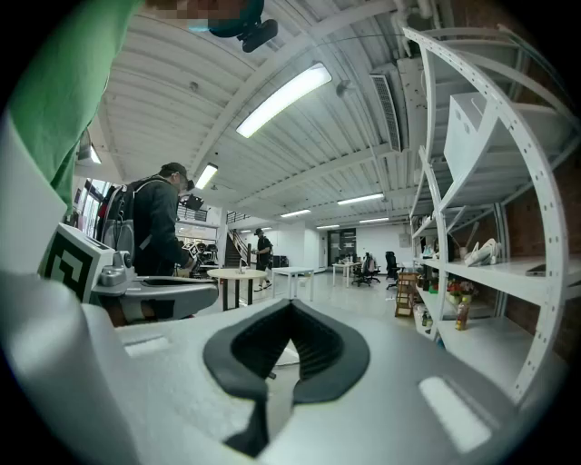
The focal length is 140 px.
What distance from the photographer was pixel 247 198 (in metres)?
4.26

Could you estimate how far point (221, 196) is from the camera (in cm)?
423.5

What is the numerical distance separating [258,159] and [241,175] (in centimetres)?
78.8

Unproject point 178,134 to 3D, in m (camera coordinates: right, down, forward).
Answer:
(-1.925, -1.646, 1.626)

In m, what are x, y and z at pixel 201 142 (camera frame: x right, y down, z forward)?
(-1.576, -1.573, 1.891)

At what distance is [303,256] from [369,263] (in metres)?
2.61

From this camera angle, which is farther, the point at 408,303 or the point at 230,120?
the point at 408,303

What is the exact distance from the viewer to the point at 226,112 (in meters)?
1.35

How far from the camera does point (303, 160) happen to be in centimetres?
253.3

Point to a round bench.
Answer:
[238,273]

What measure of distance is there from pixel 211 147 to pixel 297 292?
12.894 feet

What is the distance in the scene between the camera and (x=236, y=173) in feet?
9.59

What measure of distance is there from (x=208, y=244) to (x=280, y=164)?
10.438ft

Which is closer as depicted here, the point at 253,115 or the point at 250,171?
the point at 253,115

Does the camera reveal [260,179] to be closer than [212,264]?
Yes

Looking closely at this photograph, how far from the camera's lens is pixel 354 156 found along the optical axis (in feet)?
7.01

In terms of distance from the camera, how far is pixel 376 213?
17.382 ft

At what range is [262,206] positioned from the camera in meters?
4.99
